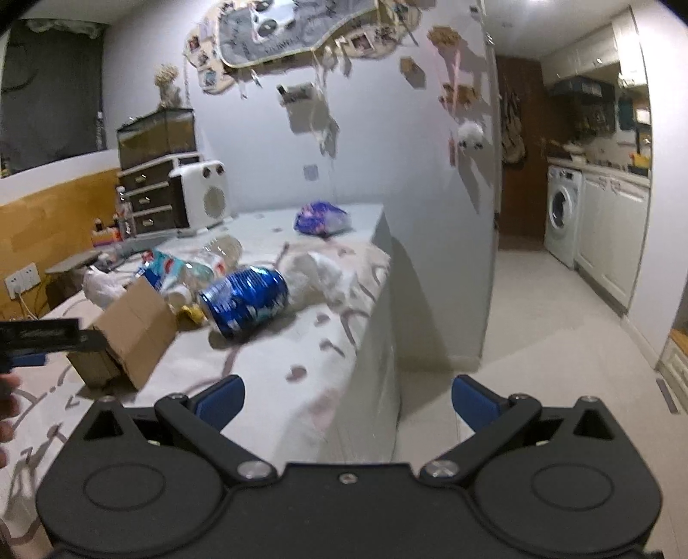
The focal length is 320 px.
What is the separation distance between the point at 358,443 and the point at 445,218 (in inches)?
34.18

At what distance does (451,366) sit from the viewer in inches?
53.76

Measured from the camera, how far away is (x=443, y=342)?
1326 mm

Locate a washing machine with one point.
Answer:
(561, 211)

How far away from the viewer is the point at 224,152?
111.9 cm

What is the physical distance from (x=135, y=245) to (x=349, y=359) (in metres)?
1.113

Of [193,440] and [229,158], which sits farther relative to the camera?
[229,158]

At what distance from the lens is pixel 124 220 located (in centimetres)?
102.2

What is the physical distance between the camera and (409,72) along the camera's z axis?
87.5cm

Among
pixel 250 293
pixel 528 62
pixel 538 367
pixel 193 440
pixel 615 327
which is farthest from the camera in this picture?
pixel 528 62

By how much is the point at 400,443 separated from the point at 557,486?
1.118m

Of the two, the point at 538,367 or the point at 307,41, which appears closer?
the point at 307,41

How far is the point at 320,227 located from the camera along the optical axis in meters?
0.736

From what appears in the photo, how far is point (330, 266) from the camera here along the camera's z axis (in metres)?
0.390

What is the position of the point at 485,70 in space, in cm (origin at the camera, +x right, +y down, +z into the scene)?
(45.7, -77.8, 81.3)

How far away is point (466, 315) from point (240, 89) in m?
1.283

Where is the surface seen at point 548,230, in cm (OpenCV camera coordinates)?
(186.8, -64.4, 256.7)

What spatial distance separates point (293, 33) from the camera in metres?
0.843
